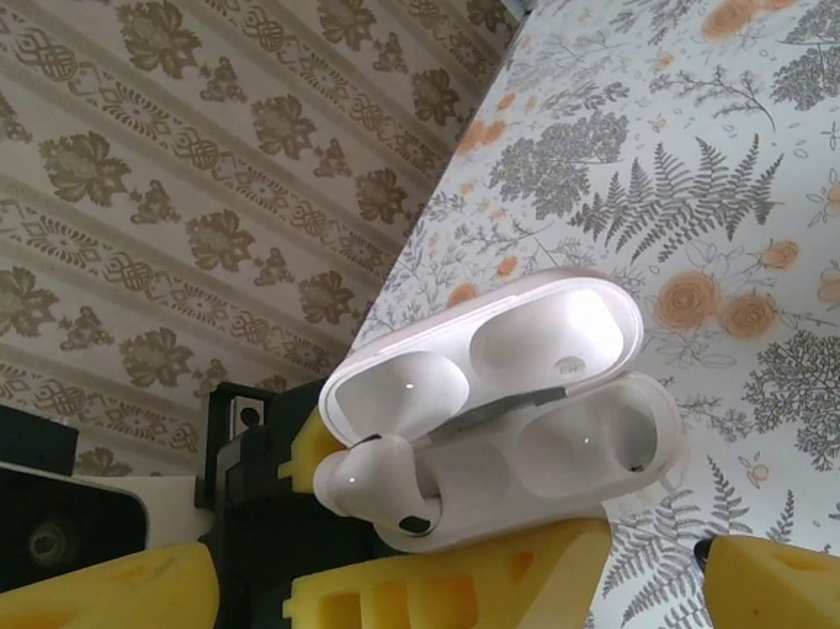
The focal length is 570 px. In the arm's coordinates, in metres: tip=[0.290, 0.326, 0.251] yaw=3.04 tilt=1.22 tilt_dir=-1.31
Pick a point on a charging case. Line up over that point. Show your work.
Charging case: at (596, 452)
Where the gripper would land: (506, 578)
Error right in the image ~ 0.020 m
Error up in the image ~ 0.017 m
Image right, in the arm's axes = (cos(yaw), sin(yaw)) = (cos(3.04), sin(3.04)) = (-0.995, 0.101)
Image up, in the arm's axes = (-sin(yaw), cos(yaw)) = (-0.101, -0.995)
Move = error right * image right + error up * image up = 0.020 * (-0.995, 0.101) + 0.017 * (-0.101, -0.995) = (-0.022, -0.015) m
Target = tip + move = (0.290, 0.326) + (-0.022, -0.015) = (0.268, 0.311) m
Length of the move = sqrt((-0.022)**2 + (-0.015)**2) = 0.027 m
Lined up already (within 0.02 m)? 0.027 >= 0.02, so no
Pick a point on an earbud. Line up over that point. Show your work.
Earbud: at (370, 488)
Where the gripper would land: (506, 578)
Error right in the image ~ -0.009 m
Error up in the image ~ 0.012 m
Image right, in the arm's axes = (cos(yaw), sin(yaw)) = (cos(3.04), sin(3.04)) = (-0.995, 0.101)
Image up, in the arm's axes = (-sin(yaw), cos(yaw)) = (-0.101, -0.995)
Move = error right * image right + error up * image up = -0.009 * (-0.995, 0.101) + 0.012 * (-0.101, -0.995) = (0.008, -0.013) m
Target = tip + move = (0.290, 0.326) + (0.008, -0.013) = (0.298, 0.313) m
Length of the move = sqrt(0.008**2 + (-0.013)**2) = 0.015 m
Lined up already (within 0.02 m)? 0.015 < 0.02, so yes
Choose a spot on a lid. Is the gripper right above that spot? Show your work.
Lid: at (479, 350)
Where the gripper would land: (506, 578)
Error right in the image ~ 0.015 m (measured in the arm's xy plane; from this camera angle, the point appears left of the landing spot)
Error up in the image ~ 0.031 m
Image right, in the arm's axes = (cos(yaw), sin(yaw)) = (cos(3.04), sin(3.04)) = (-0.995, 0.101)
Image up, in the arm's axes = (-sin(yaw), cos(yaw)) = (-0.101, -0.995)
Move = error right * image right + error up * image up = 0.015 * (-0.995, 0.101) + 0.031 * (-0.101, -0.995) = (-0.018, -0.029) m
Target = tip + move = (0.290, 0.326) + (-0.018, -0.029) = (0.272, 0.297) m
Length of the move = sqrt((-0.018)**2 + (-0.029)**2) = 0.034 m
Lined up (within 0.02 m)? 0.034 >= 0.02, so no
